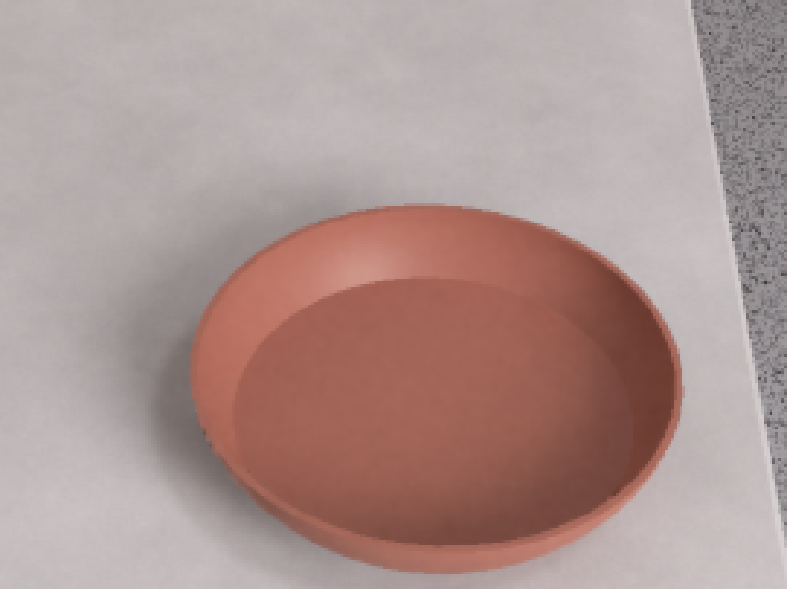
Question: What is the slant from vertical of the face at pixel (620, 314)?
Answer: 24°.

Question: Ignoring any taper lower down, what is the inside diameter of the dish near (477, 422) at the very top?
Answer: 10.5cm.

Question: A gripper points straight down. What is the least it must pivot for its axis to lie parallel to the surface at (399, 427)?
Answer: 90°.

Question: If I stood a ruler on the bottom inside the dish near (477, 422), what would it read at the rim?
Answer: 1.6cm.

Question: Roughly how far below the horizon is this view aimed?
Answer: 42°.

